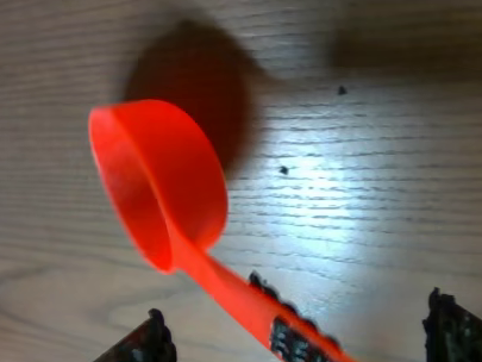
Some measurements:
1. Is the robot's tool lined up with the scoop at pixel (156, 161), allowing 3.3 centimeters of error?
No.
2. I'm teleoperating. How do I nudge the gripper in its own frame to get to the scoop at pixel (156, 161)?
4.1 centimeters to the left, 3.2 centimeters up, 4.3 centimeters forward.
